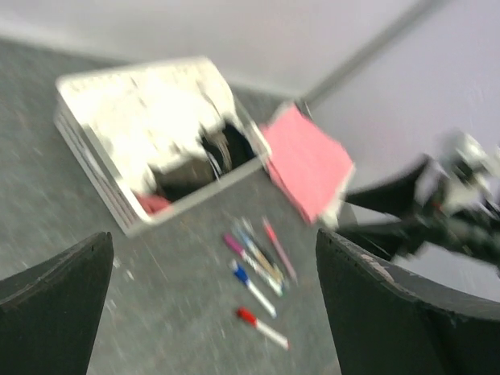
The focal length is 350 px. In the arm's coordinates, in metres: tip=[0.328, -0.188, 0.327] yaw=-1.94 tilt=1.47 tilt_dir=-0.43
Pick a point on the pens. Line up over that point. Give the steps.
Pens: pixel (258, 269)
Spot straight below the gripper: (54, 344)
Error right in the image ≈ 0.287 m
Error up in the image ≈ 0.140 m
Image right, in the arm's axes = (cos(yaw), sin(yaw)) = (cos(-1.94), sin(-1.94)) = (-0.361, -0.933)
Image up, in the arm's axes = (-sin(yaw), cos(yaw)) = (0.933, -0.361)
Move = error right × image right + error up × image up = 0.287 × (-0.361, -0.933) + 0.140 × (0.933, -0.361) = (0.027, -0.318) m
Goal = tip + move = (0.328, -0.188) + (0.027, -0.318) = (0.355, -0.506) m
Length of the move = √(0.027² + (-0.318)²) = 0.319 m
Lined up to begin with (within 0.02 m)? 0.319 ≥ 0.02, so no
